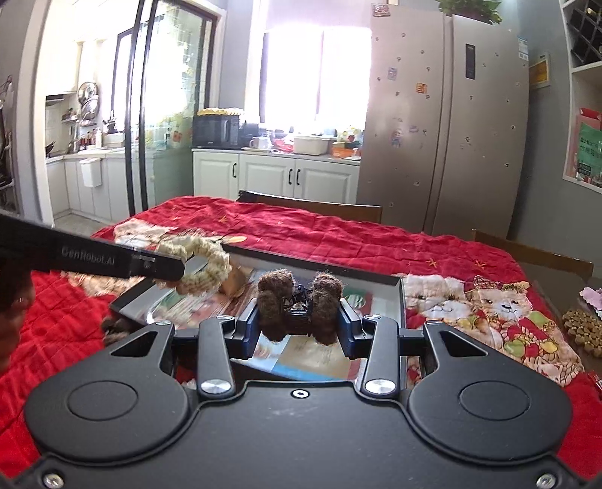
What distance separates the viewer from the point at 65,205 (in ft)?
8.802

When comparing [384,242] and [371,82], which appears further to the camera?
[371,82]

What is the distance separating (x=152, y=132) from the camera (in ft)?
5.986

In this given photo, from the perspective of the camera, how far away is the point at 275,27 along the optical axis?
6.470 ft

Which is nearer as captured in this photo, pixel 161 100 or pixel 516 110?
pixel 516 110

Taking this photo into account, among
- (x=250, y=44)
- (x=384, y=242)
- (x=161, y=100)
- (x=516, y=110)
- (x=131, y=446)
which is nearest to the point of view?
(x=131, y=446)

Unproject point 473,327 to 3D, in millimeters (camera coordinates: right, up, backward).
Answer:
(242, -126, -321)

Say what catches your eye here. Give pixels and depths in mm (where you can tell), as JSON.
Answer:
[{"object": "brown fuzzy hair clip", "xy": [271, 301], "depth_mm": 124}, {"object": "box", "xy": [402, 301], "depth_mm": 328}, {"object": "cream hair tie", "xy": [211, 258]}]

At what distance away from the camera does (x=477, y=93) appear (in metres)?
1.069

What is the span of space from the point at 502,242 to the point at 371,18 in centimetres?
125.4

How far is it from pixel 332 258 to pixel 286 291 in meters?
0.370

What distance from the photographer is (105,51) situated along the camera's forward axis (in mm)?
2522

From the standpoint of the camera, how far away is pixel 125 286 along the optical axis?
360 mm

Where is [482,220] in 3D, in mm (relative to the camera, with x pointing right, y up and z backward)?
(979, 88, -1270)

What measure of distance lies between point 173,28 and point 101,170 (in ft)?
5.174

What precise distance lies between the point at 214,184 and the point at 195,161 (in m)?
0.268

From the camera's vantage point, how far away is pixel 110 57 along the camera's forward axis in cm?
255.7

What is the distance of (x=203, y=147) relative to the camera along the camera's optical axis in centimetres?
209.2
